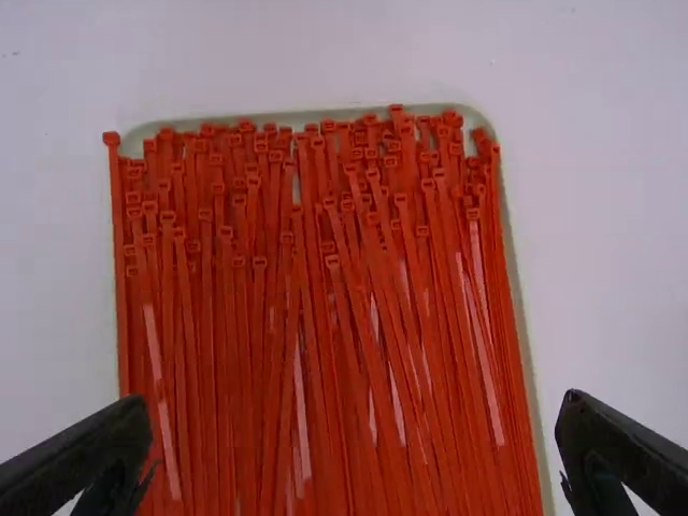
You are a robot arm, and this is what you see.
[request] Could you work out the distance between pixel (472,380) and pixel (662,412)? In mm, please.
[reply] 143 millimetres
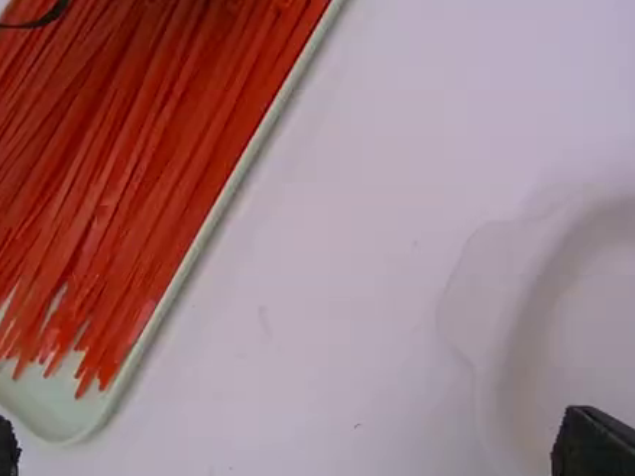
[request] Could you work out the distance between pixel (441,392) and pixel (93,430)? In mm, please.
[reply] 188 millimetres
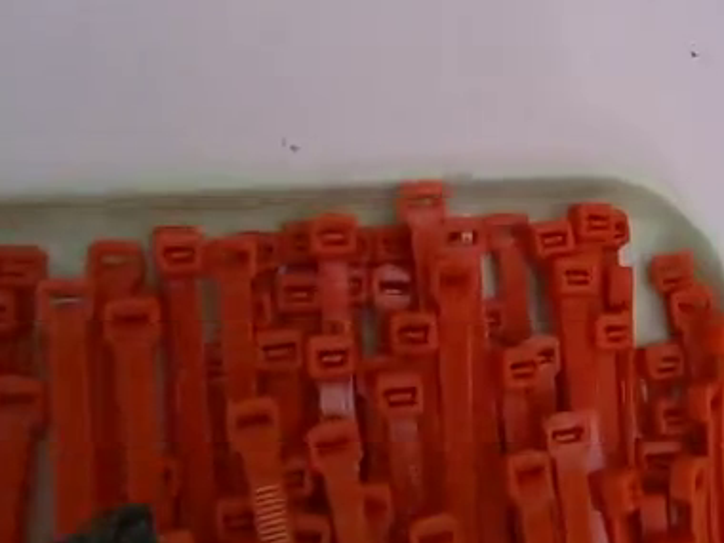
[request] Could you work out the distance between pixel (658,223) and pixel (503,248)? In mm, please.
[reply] 39 millimetres
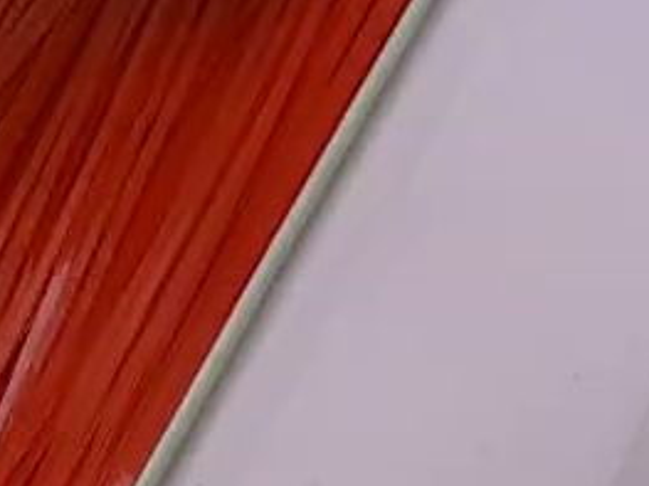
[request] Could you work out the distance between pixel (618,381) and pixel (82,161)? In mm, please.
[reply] 213 millimetres
